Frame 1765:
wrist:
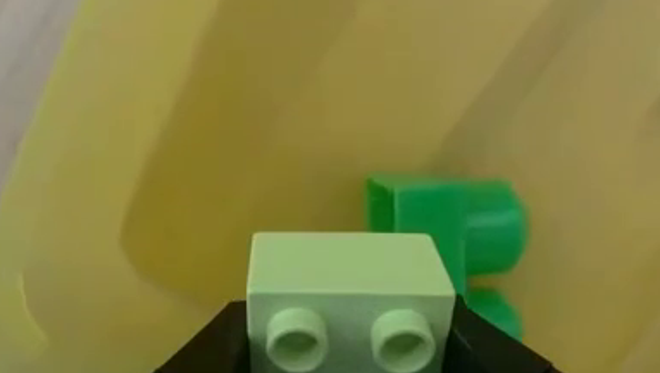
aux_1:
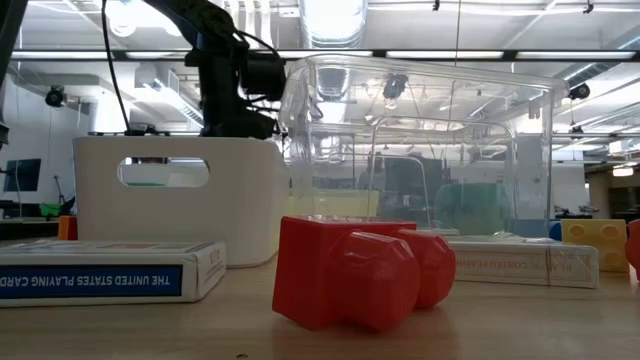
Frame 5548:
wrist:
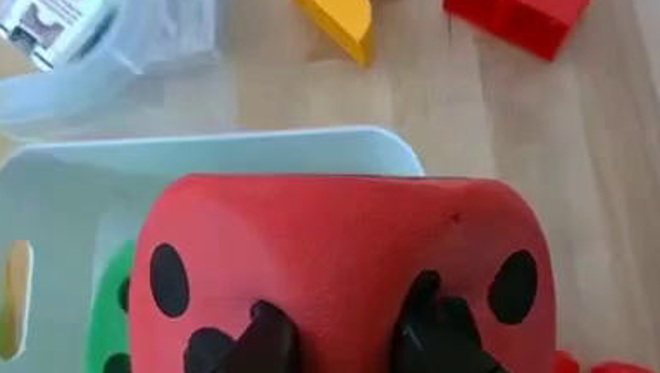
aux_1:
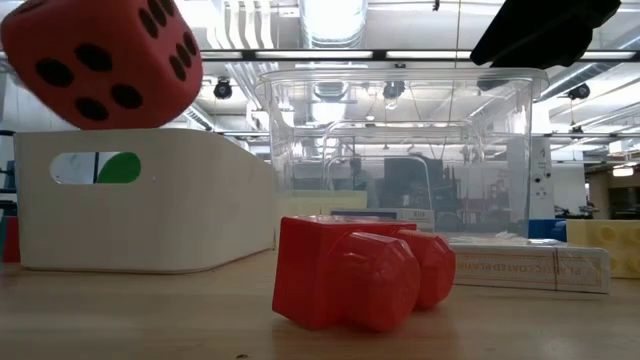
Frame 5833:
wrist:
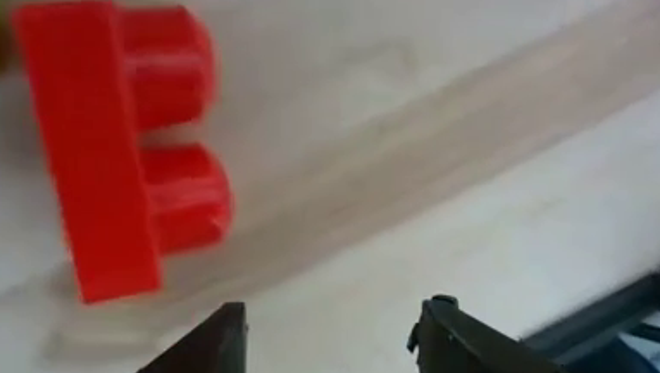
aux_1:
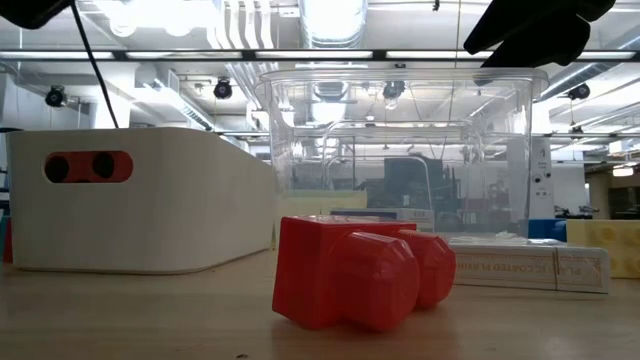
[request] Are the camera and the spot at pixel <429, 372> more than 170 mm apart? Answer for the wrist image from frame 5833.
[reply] No.
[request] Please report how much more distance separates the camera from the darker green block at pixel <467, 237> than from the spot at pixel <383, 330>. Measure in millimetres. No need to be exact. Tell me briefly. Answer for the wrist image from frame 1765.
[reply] About 67 mm.
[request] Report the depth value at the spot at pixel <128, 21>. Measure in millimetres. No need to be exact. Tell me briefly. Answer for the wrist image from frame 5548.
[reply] 170 mm from the camera.
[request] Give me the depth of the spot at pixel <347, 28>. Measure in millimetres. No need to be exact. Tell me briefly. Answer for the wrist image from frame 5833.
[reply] Depth: 151 mm.
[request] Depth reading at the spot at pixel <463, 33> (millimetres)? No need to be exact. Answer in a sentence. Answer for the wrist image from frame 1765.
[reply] It's roughly 173 mm from the lens.
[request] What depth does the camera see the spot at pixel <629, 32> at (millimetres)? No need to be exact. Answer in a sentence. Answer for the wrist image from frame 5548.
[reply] The camera is 288 mm from the spot at pixel <629, 32>.
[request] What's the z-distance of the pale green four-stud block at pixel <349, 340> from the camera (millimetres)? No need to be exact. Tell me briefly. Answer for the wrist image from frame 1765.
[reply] About 88 mm.
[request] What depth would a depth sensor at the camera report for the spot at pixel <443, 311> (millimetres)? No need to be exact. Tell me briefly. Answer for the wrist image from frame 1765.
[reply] About 88 mm from the camera.
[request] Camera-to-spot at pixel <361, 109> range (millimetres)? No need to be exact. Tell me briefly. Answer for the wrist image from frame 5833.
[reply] About 159 mm from the camera.
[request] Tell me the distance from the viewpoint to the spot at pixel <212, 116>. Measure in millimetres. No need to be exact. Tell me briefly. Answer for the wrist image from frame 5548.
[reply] About 317 mm.
